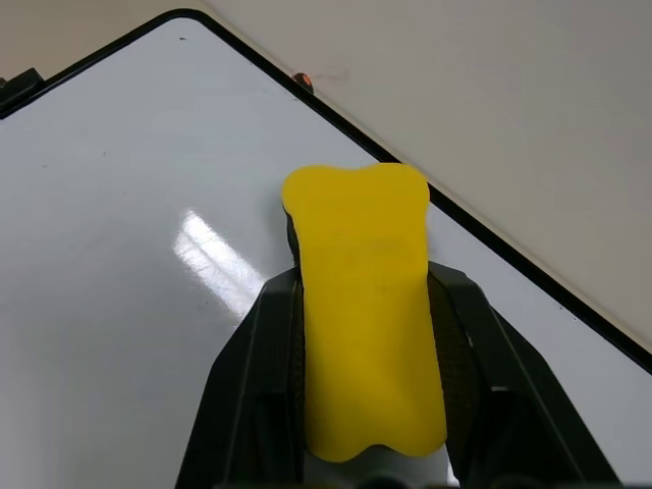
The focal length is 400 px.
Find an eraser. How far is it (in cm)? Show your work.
Location: (365, 307)
Edges: (353, 169), (374, 444)
Span in the image = sqrt((374 - 353)^2 + (444 - 169)^2) = 276 px
Real span ≈ 6.2 cm
Depth = focal length * real span / span in the image = 400 * 6.2 / 276 = 9.0 cm
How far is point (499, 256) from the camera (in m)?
0.118
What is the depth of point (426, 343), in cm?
8.5
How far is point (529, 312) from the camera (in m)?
0.111
